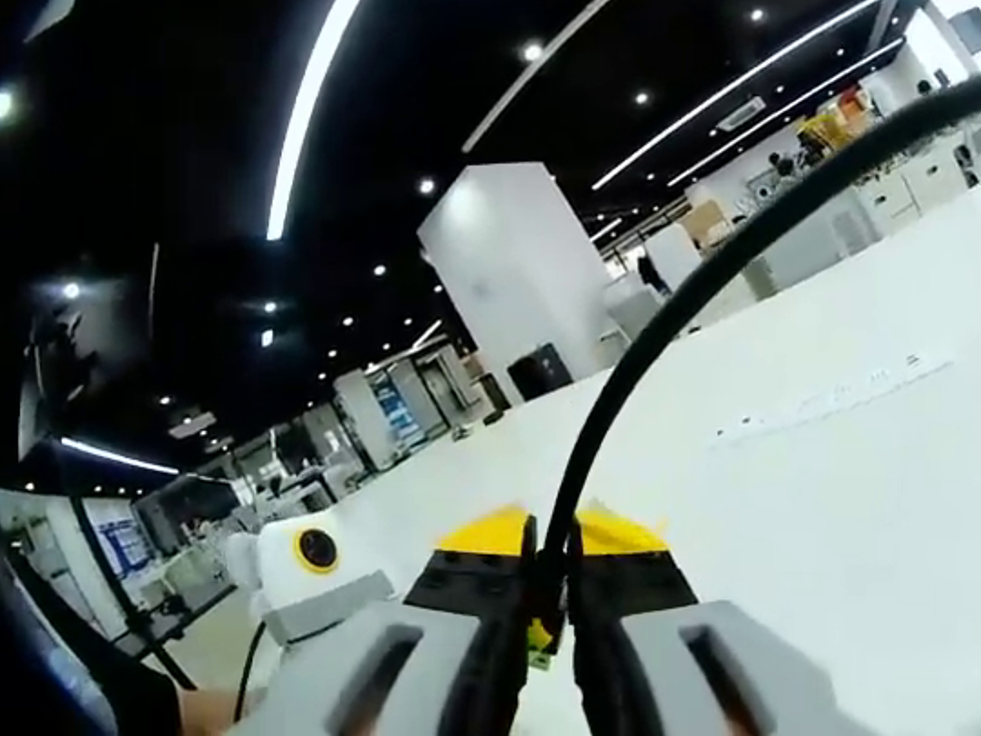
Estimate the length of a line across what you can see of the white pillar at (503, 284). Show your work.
Physical size ≈ 137.3 cm
Opposite edges: (457, 309), (588, 239)
Size in pixels = √((588 - 457)² + (309 - 239)²) = 149 px
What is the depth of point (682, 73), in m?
3.403
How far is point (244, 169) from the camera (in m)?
1.825
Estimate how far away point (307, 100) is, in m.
1.338
